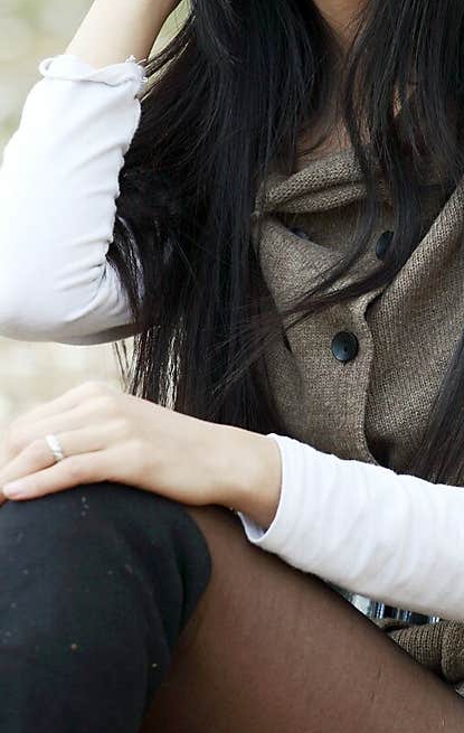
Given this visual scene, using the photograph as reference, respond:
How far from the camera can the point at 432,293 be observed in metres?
2.41

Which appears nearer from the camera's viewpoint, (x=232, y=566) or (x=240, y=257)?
(x=232, y=566)

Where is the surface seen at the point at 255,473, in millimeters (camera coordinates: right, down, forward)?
(27, 123, 2047)

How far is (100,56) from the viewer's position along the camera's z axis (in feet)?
8.72

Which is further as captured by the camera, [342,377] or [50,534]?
[342,377]

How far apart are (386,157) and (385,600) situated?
66 cm

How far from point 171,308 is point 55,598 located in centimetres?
91

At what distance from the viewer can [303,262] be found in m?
2.51

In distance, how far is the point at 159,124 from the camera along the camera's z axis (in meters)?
2.77

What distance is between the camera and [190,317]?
2702 millimetres

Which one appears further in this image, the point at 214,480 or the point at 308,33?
the point at 308,33

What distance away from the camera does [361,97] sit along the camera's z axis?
8.17 feet

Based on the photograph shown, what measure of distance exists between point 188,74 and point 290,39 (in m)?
0.20

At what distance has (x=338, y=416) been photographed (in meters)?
2.44

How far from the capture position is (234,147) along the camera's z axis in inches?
105

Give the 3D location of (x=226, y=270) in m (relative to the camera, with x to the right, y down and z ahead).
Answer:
(-0.01, -0.15, 2.67)

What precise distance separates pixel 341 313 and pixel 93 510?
620 millimetres

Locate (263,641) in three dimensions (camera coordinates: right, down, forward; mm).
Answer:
(37, 315, 2054)

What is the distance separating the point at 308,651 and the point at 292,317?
58 centimetres

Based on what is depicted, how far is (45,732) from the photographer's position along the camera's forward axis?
1.86 metres

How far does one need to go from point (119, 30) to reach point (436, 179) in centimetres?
58
